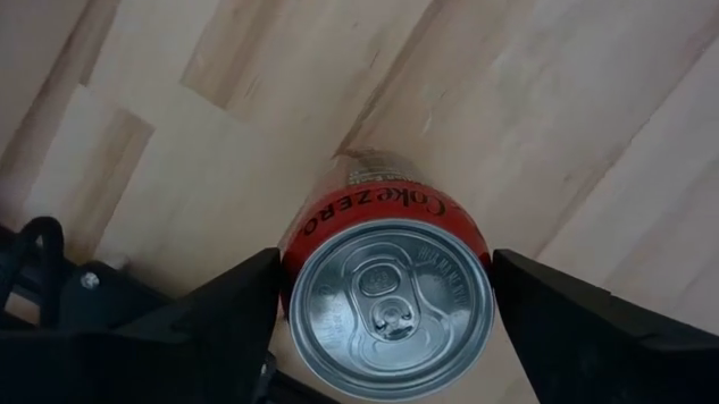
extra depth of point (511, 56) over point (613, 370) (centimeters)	13.3
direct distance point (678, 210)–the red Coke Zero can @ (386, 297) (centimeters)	22.4
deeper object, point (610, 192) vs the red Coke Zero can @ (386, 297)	point (610, 192)
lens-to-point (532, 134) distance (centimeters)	20.8
